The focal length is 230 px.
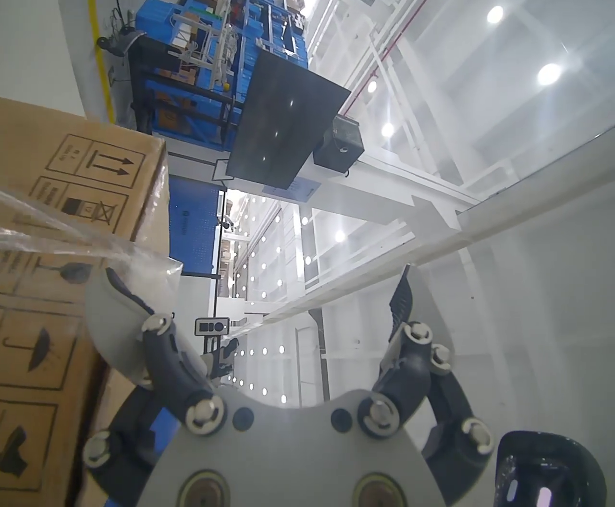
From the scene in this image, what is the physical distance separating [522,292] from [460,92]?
3774 mm

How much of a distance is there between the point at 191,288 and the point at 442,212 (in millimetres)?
4395

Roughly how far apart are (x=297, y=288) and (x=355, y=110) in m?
4.437

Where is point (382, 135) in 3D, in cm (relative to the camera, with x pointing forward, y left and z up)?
(450.3, -176.6, 243.1)

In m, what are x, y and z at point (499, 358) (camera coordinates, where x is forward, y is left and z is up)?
(3.992, -3.776, -1.860)

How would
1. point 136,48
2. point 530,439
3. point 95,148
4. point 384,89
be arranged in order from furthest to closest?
point 384,89
point 136,48
point 530,439
point 95,148

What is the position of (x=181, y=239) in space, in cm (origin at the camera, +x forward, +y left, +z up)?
(306.5, 150.5, 24.6)

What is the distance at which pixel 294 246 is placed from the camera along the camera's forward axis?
593.5 cm

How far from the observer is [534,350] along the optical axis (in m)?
3.597

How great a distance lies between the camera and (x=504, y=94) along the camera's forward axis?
11.146 ft

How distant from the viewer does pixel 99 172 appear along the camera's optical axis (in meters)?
0.132

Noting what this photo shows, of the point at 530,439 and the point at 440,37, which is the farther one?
the point at 440,37

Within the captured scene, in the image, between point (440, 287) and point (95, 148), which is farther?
point (440, 287)

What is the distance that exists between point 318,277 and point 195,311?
3.578 metres

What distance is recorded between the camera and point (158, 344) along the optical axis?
72 millimetres

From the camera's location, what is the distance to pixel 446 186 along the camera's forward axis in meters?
4.138

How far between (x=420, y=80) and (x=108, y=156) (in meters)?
5.615

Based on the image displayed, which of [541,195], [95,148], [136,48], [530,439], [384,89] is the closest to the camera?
[95,148]

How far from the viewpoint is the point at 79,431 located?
82mm

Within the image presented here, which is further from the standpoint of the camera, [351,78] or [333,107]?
[351,78]

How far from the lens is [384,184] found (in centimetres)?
399.1

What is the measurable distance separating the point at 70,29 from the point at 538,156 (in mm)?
5806

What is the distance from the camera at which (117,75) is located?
1721 mm
